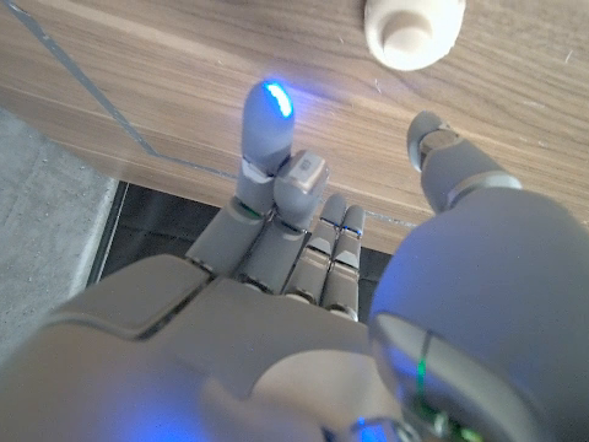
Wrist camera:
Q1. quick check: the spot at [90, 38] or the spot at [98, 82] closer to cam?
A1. The spot at [90, 38].

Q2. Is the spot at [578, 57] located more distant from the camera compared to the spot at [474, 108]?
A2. No.

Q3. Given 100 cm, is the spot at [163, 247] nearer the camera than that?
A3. Yes.

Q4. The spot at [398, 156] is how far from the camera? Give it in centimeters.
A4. 28 cm.

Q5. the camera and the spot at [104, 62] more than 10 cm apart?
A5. Yes.

